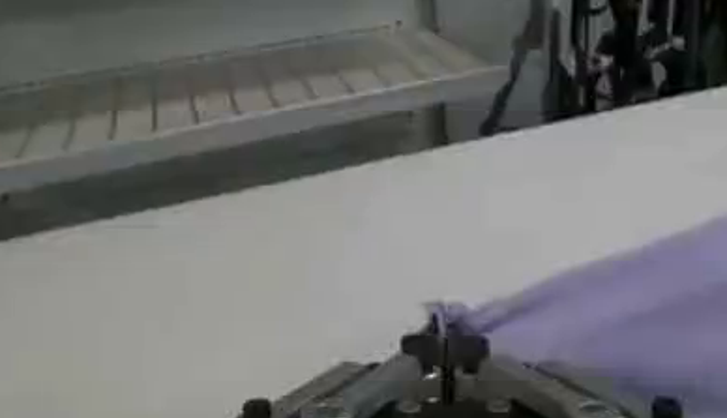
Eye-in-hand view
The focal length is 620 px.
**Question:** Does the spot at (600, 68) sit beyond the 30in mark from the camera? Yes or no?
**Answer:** yes

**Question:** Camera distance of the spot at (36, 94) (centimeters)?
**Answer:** 109.2cm or so.

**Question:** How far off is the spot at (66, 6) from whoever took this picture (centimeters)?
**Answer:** 109.2cm from the camera.

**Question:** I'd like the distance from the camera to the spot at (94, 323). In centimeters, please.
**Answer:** 39.6cm, roughly.

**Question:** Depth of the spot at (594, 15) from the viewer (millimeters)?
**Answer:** It's about 1100mm away.

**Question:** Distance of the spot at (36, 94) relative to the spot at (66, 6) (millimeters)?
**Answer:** approx 161mm

